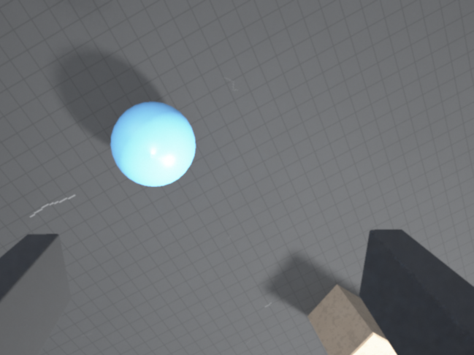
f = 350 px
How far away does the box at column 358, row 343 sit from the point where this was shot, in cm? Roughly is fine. 20
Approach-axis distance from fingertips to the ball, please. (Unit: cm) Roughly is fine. 6
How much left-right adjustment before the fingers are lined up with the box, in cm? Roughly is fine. 8 to the right
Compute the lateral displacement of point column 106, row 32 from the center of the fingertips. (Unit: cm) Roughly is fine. 5 to the left
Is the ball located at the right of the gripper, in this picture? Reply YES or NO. NO
